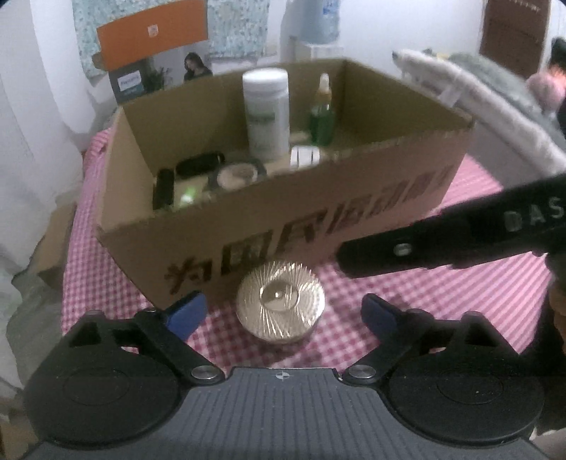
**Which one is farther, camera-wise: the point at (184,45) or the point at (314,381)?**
The point at (184,45) lies farther out.

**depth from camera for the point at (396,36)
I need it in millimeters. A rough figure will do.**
It's about 1543 millimetres away.

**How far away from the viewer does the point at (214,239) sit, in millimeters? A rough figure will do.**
Its depth is about 144 millimetres.

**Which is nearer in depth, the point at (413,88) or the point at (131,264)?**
Looks like the point at (131,264).

